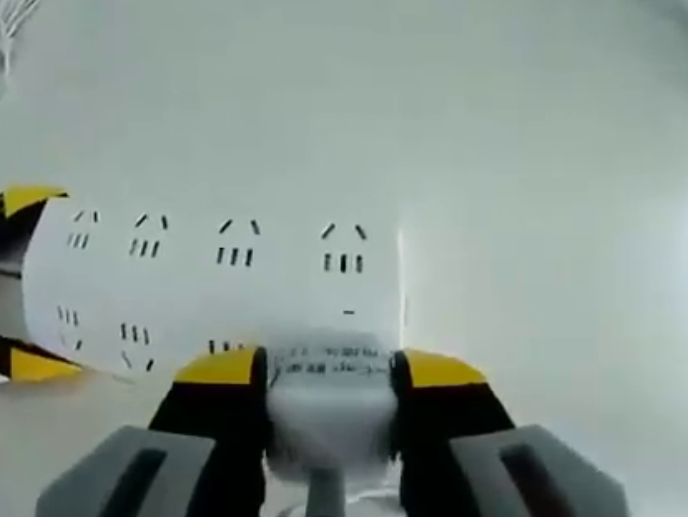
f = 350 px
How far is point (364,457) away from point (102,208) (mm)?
I'd say 159 millimetres.
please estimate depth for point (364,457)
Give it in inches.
That's 3.5 inches.
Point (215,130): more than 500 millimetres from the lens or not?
No.
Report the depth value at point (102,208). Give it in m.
Looks like 0.145 metres.
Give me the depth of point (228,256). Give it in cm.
14.3 centimetres or so.
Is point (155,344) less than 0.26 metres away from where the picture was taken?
Yes.
